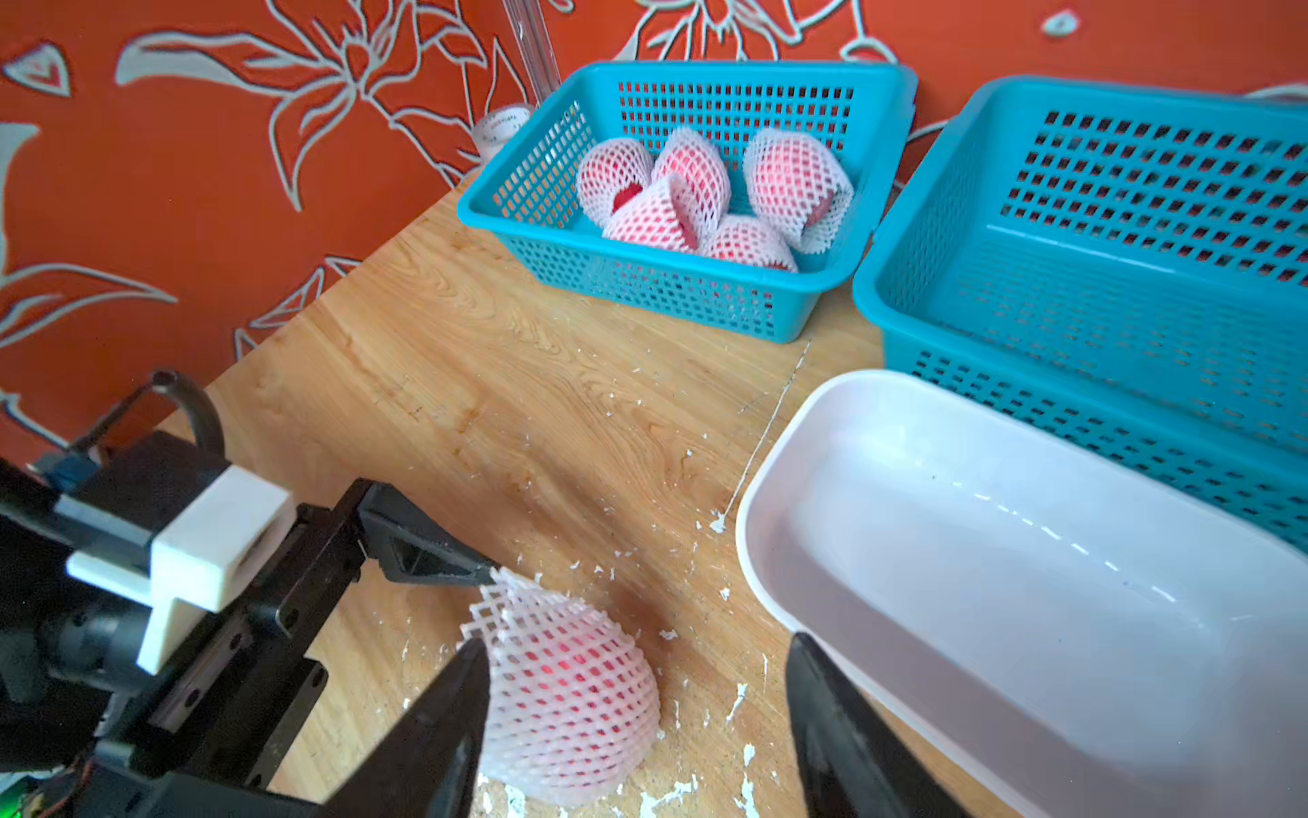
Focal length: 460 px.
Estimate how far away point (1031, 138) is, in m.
0.36
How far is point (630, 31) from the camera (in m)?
0.59
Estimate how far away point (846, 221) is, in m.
0.35
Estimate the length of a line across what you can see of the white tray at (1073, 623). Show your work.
Physical size ≈ 16.3 cm
Edges: (973, 775), (1111, 463)
Size in the image = sqrt((1111 - 973)^2 + (775 - 463)^2) = 341 px
